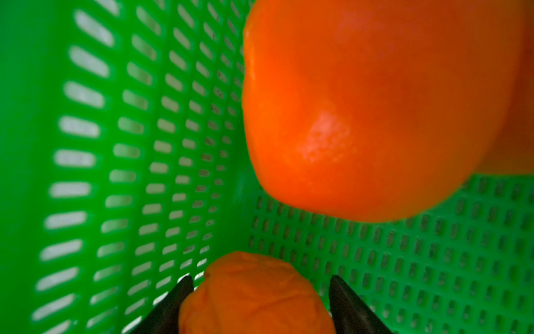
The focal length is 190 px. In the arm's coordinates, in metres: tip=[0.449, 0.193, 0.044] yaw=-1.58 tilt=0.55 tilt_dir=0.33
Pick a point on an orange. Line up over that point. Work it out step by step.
Orange: at (253, 295)
Where the gripper would land: (260, 284)
Gap right in the image ≈ 0.001 m
Gap up in the image ≈ 0.005 m (measured parallel to the ground, though from here the point appears below the landing spot)
Image right, in the arm's axes = (cos(yaw), sin(yaw)) = (cos(-1.58), sin(-1.58)) = (-0.009, -1.000)
Image up, in the arm's axes = (-sin(yaw), cos(yaw)) = (1.000, -0.009)
Move = gap right × image right + gap up × image up = 0.001 × (-0.009, -1.000) + 0.005 × (1.000, -0.009) = (0.005, -0.001) m
Goal = tip + move = (0.449, 0.193) + (0.005, -0.001) = (0.454, 0.192) m
Distance to move = √(0.005² + (-0.001)²) = 0.005 m
Lined up to begin with (within 0.02 m)? 0.005 < 0.02, so yes
